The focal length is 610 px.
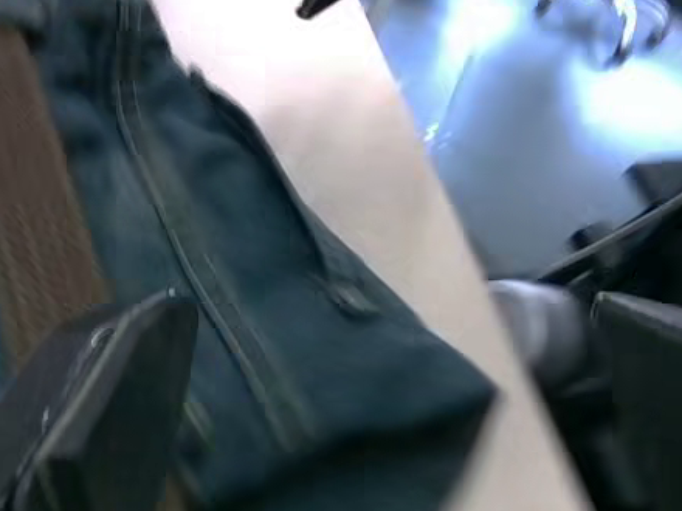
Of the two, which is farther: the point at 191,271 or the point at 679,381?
the point at 191,271

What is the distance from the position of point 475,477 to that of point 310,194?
0.129m

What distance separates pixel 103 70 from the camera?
0.259m

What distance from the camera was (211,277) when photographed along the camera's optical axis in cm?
21.3

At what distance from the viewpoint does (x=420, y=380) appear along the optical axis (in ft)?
0.671

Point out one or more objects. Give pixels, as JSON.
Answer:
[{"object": "belt", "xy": [0, 171]}]

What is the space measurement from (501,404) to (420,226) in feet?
0.276

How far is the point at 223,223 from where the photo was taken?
23.1cm

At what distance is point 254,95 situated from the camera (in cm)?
28.6

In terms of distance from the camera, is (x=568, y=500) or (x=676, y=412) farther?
(x=568, y=500)

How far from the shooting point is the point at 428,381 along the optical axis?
20.5 centimetres

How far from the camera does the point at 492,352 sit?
0.228 meters

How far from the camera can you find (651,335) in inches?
3.28

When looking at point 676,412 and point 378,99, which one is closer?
point 676,412

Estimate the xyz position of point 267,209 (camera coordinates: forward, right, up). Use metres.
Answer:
(0.242, -0.029, 0.018)

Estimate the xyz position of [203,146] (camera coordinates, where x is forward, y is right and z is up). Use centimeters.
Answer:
(25.0, -5.6, 4.4)

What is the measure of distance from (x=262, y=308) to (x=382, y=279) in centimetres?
5.0

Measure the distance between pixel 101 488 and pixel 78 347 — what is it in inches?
0.66
